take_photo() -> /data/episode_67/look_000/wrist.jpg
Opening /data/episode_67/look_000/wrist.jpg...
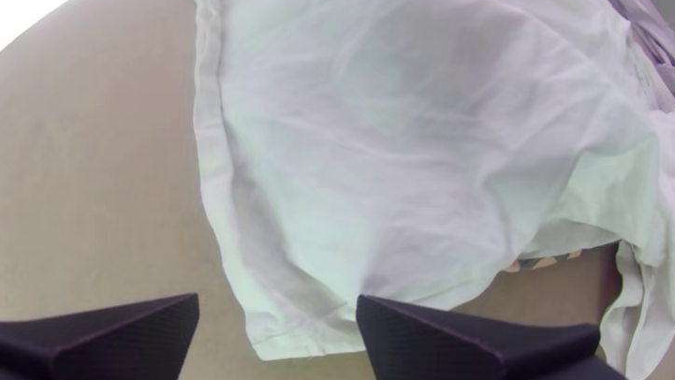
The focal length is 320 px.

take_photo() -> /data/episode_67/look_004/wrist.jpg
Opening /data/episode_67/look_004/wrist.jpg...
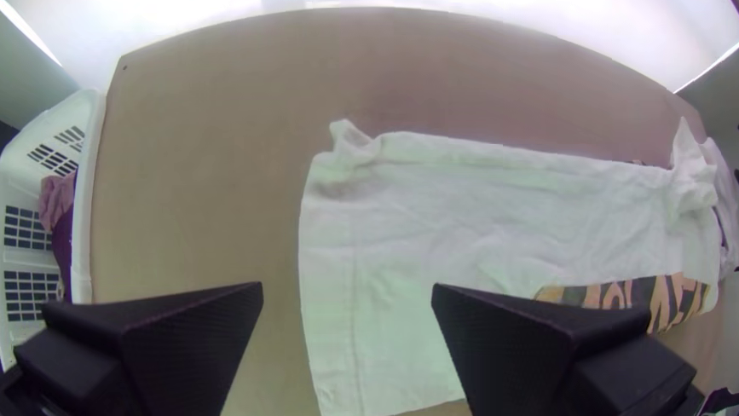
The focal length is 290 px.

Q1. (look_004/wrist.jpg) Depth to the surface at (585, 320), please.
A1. 49 millimeters or so.

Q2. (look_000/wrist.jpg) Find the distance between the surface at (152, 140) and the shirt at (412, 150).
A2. It's about 151 millimeters.

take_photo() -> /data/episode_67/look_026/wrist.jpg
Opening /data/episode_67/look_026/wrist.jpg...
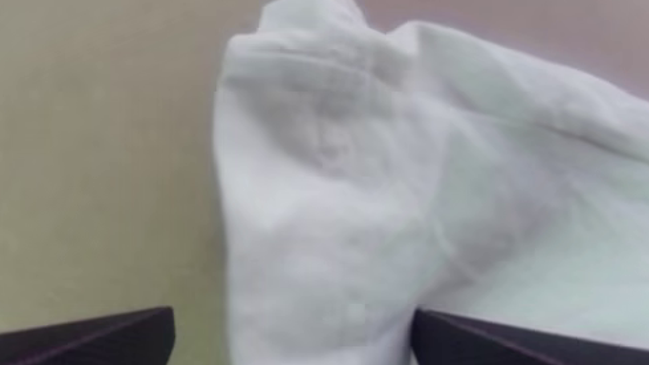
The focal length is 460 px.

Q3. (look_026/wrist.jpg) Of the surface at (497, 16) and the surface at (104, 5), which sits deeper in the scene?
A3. The surface at (497, 16), I'd say.

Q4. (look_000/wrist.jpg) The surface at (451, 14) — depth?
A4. Close to 142 millimeters.

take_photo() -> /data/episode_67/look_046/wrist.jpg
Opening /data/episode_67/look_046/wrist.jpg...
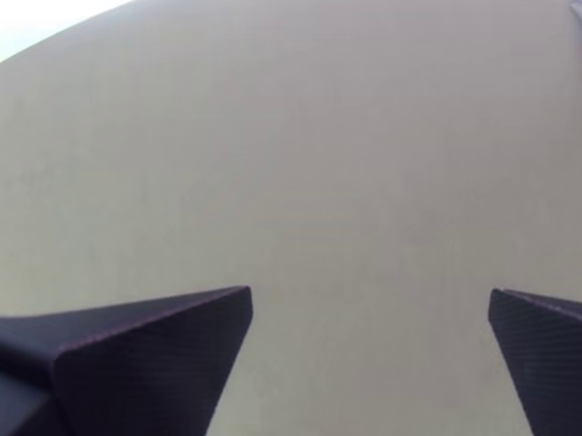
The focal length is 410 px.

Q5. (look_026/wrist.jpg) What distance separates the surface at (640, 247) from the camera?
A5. That's 139 millimeters.

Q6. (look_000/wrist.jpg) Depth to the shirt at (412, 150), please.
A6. Close to 149 millimeters.

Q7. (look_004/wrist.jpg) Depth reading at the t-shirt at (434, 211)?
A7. 208 millimeters from the camera.

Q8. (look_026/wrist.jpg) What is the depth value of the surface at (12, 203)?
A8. The depth is 120 millimeters.

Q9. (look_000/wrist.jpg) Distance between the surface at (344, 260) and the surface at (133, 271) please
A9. Best guess: 117 millimeters.

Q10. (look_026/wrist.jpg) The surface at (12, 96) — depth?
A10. About 125 millimeters.

